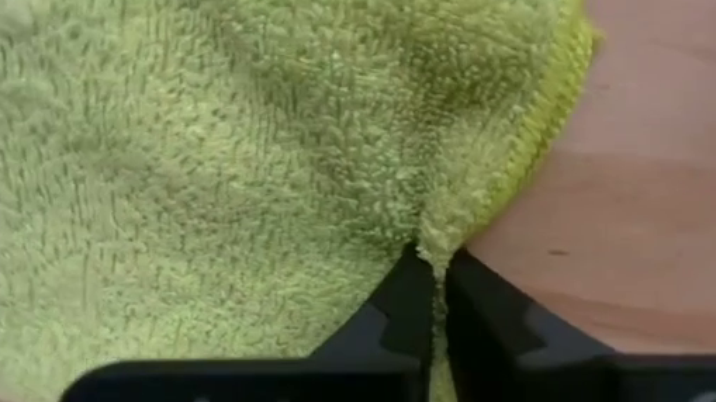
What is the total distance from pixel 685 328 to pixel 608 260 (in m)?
0.021

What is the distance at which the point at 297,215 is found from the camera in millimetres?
98

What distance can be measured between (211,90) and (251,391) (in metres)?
0.073

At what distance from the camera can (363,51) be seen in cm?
8.6

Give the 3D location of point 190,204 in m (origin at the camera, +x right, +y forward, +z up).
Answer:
(-0.035, 0.100, -0.001)

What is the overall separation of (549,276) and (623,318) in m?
0.017

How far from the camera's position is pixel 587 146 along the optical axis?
7.8 centimetres

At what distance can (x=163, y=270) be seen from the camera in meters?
0.106

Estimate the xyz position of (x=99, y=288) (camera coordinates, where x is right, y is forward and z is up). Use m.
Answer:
(-0.058, 0.108, -0.020)

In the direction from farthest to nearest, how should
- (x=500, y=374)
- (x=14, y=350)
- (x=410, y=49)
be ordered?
(x=14, y=350), (x=410, y=49), (x=500, y=374)

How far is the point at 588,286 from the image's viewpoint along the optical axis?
8.5cm

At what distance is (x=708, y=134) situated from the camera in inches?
2.94

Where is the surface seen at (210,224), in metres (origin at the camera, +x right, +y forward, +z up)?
(-0.031, 0.101, -0.005)

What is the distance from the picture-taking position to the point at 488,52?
0.080 metres

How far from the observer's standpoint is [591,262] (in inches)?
3.29

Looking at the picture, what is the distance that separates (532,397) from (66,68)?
0.341ft

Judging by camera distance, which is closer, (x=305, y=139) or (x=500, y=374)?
(x=500, y=374)

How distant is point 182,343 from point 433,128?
7.4cm

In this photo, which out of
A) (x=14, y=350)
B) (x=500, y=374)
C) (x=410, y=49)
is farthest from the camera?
(x=14, y=350)

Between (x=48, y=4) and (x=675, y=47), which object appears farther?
(x=48, y=4)

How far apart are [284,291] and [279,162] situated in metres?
0.029

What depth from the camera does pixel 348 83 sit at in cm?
8.8
